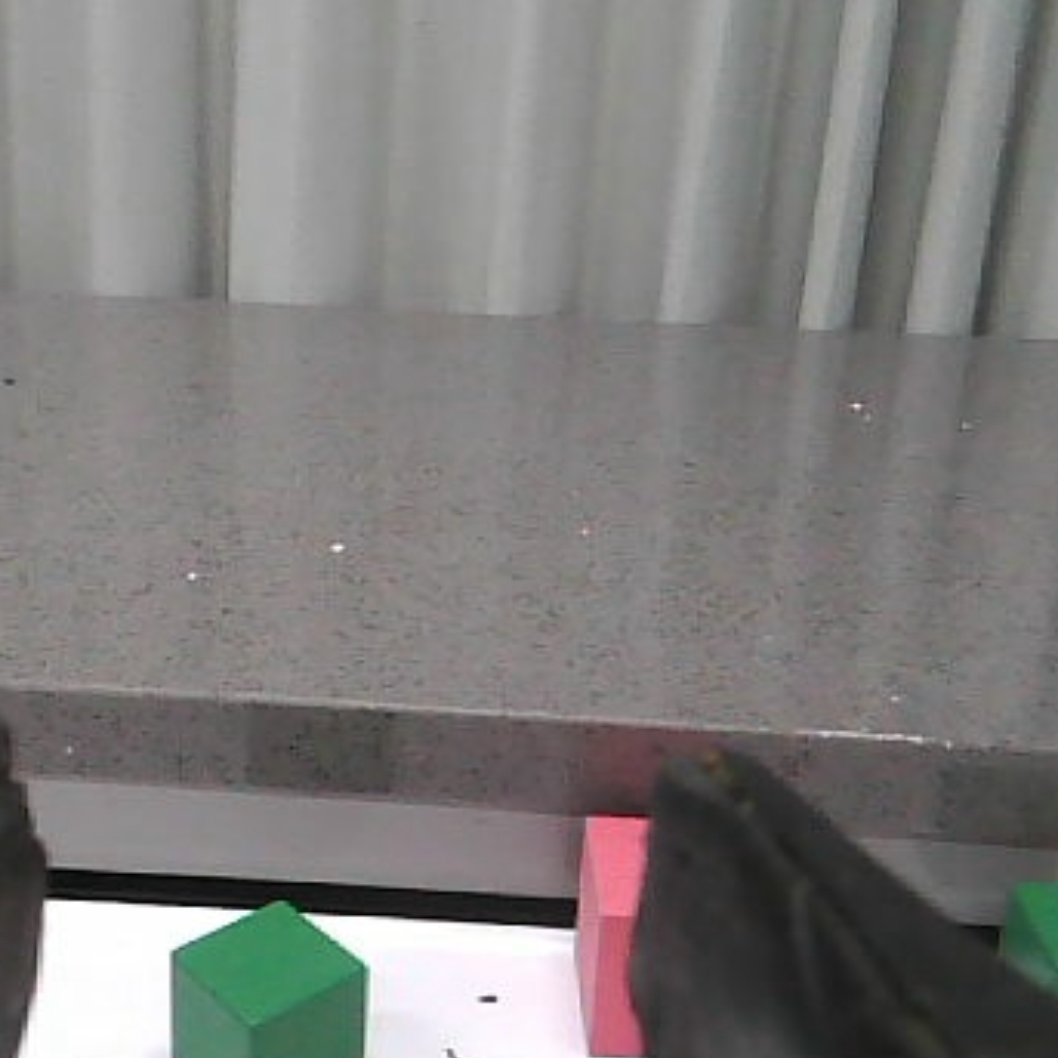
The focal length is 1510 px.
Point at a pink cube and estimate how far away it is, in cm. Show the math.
Pixel: (615, 840)
Edges: (607, 1053), (614, 818)
Size in the image = √((614 − 607)² + (1053 − 818)²) = 235 px
True size ≈ 8.1 cm
Distance from the camera = focal length × true size / size in the image = 1510 × 8.1 / 235 = 52.0 cm
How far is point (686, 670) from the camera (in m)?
0.61
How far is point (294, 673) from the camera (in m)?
0.60
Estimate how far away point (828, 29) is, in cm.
110.3
